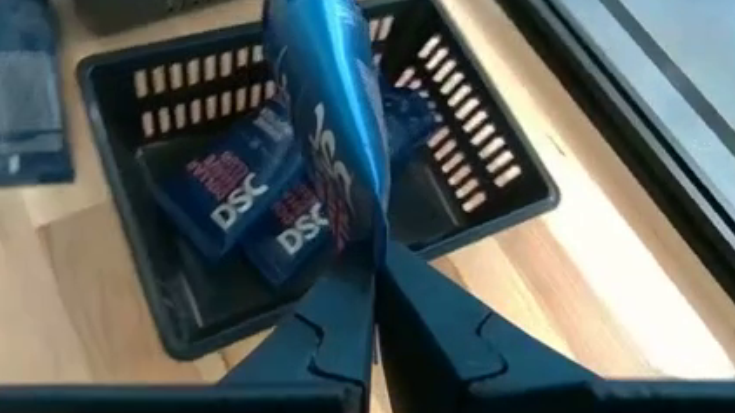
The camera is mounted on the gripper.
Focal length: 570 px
I want to know how far pixel (x=185, y=129) is from the glossy dark blue tube at (x=331, y=86). [inches] Use a full sentence.
=> Measured point to point, pixel (x=185, y=129) and the glossy dark blue tube at (x=331, y=86) are 5.5 inches apart.
What's nearer the camera in this picture, pixel (x=20, y=290) or the glossy dark blue tube at (x=331, y=86)? Use a full sentence.
=> Of pixel (x=20, y=290) and the glossy dark blue tube at (x=331, y=86), the camera is closer to the glossy dark blue tube at (x=331, y=86).
Give the depth of pixel (x=378, y=291) relative to the camera. [inches] Use a full sentence.
=> Pixel (x=378, y=291) is at a depth of 3.5 inches.
How much further away from here is pixel (x=185, y=129) than pixel (x=472, y=340) in inches? Use a full sentence.
=> The distance from the camera to pixel (x=185, y=129) exceeds that to pixel (x=472, y=340) by 6.7 inches.
Please determine how far apart pixel (x=378, y=291) and pixel (x=176, y=96) are. [inches] Use a full sentence.
=> Between pixel (x=378, y=291) and pixel (x=176, y=96), the distance is 6.4 inches.
How far away does pixel (x=176, y=96) sit from the point where this was shot in inches? Use a full sentence.
=> The distance from the camera to pixel (x=176, y=96) comes out to 8.6 inches.
